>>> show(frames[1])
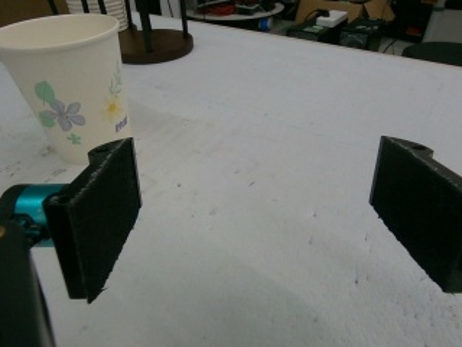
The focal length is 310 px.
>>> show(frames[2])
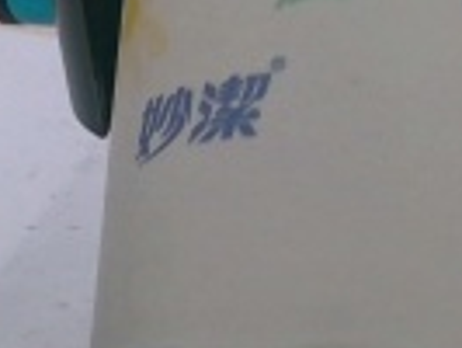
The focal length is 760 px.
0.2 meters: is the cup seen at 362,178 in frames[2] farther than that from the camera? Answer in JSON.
{"result": false}
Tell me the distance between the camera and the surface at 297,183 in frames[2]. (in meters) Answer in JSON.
{"result_m": 0.076}
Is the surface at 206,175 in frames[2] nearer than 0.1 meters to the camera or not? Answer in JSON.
{"result": true}
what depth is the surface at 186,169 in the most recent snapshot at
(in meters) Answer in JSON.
{"result_m": 0.072}
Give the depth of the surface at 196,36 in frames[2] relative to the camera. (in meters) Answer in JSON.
{"result_m": 0.072}
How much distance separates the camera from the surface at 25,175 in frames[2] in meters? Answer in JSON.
{"result_m": 0.382}
